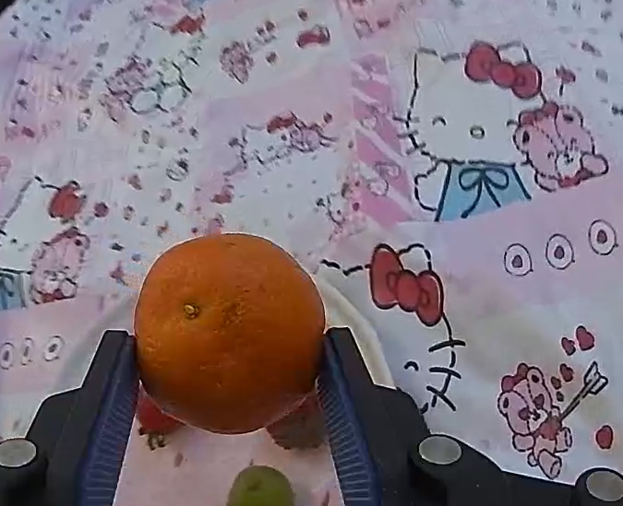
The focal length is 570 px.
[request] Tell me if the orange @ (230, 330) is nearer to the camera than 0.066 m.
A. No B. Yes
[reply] A.
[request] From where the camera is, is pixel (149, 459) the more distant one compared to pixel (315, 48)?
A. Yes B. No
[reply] B.
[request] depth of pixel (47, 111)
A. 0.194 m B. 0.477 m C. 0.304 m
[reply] B.
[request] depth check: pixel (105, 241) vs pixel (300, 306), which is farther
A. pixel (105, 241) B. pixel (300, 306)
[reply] A.
